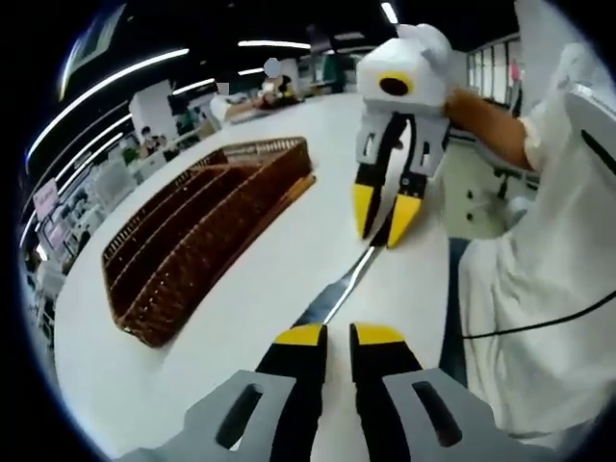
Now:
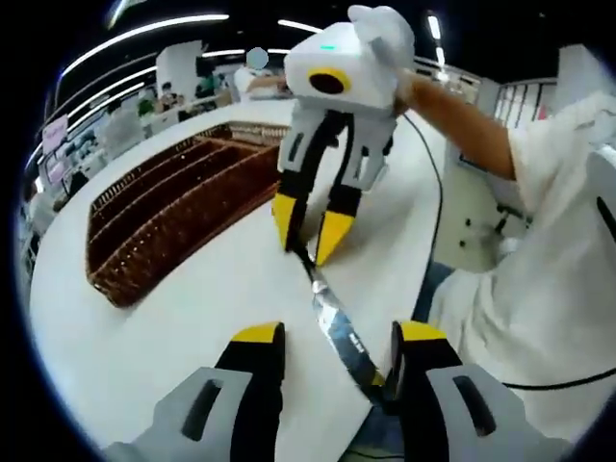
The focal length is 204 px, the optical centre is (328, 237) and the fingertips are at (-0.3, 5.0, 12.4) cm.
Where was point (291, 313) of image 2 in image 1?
[339, 312]
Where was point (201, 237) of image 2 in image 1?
[226, 259]
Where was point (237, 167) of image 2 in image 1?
[246, 185]
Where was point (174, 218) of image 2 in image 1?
[196, 244]
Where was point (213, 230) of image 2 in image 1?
[236, 250]
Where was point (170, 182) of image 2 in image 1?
[181, 214]
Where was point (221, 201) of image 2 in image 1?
[238, 220]
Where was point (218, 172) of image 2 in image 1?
[229, 193]
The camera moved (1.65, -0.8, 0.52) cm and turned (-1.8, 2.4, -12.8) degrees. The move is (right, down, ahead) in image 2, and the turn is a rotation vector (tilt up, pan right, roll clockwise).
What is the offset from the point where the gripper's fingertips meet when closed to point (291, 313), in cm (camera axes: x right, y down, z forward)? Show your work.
Same point in image 1: (339, 312)
Lens distortion: too large to triangulate
Depth ≈ 14.1 cm
Right of the camera ≈ -2.7 cm
Down from the camera ≈ 5.6 cm
From the fingertips = (right, down, depth) − fingertips = (-2.7, 5.6, 14.1) − (-0.3, 5.0, 12.4) = (-2.4, 0.6, 1.7) cm
Between the fingers? no
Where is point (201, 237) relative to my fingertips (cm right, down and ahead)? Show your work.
Same point in image 1: (226, 259)
Lens distortion: too large to triangulate
Depth ≈ 18.4 cm
Right of the camera ≈ -13.3 cm
Down from the camera ≈ -0.1 cm
From the fingertips = (right, down, depth) − fingertips = (-13.3, -0.1, 18.4) − (-0.3, 5.0, 12.4) = (-13.0, -5.1, 6.0) cm
Between the fingers? no
